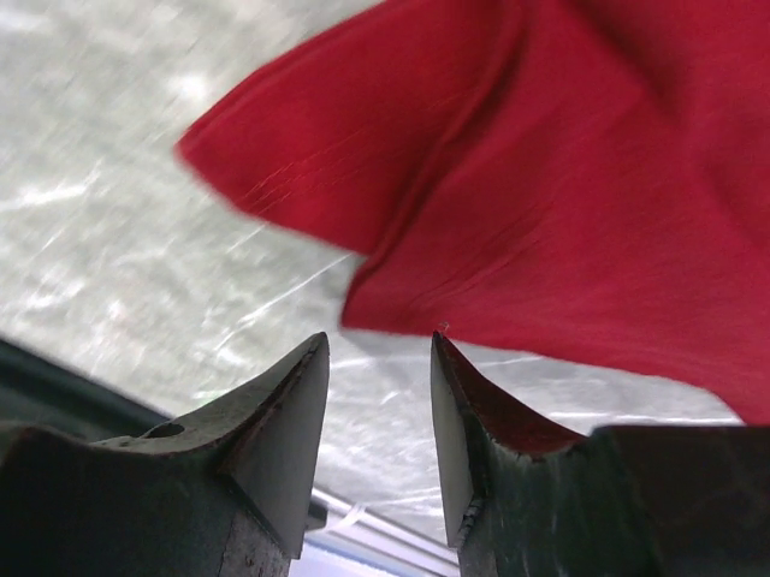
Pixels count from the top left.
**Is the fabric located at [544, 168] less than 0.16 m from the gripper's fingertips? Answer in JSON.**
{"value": true}

